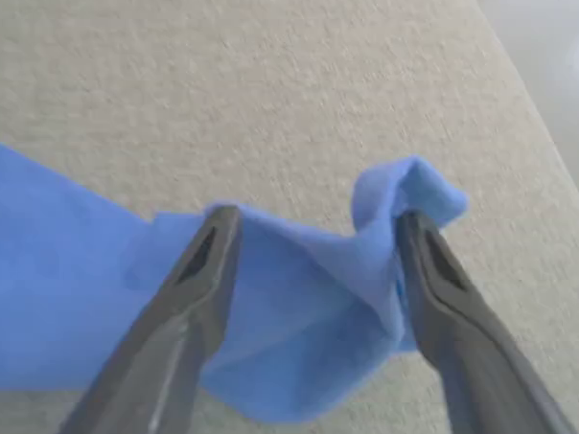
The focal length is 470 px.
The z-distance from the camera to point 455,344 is 0.077 meters.
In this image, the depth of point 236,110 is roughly 0.197 meters.
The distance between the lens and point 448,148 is 0.219 meters.
